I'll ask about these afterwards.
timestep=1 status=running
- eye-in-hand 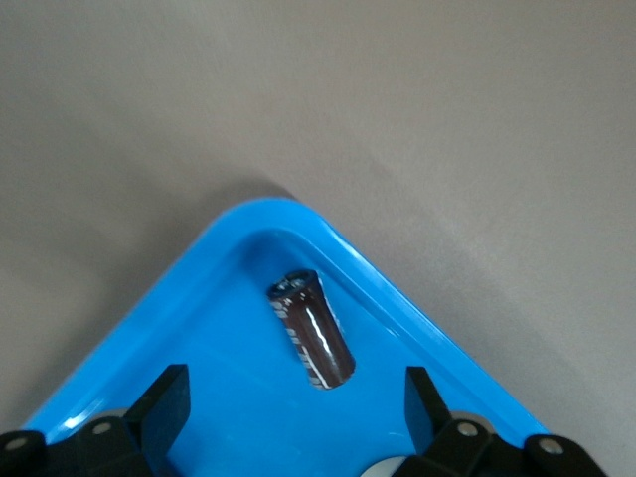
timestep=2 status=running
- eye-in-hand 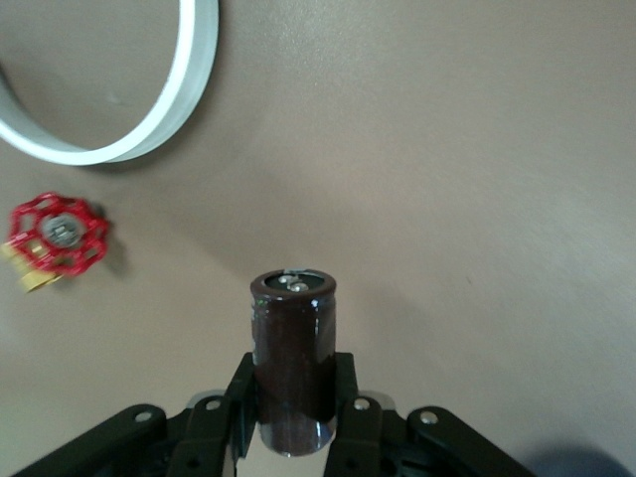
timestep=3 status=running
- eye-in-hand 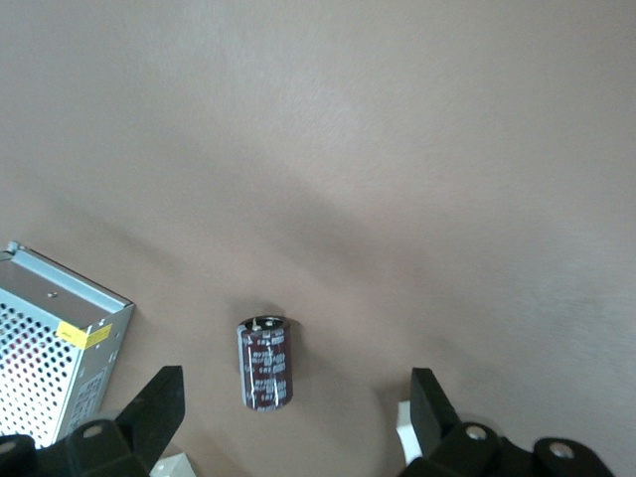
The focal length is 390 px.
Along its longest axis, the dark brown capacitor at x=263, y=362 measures 5.3 cm.
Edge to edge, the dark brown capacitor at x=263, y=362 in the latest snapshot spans 2.8 cm.
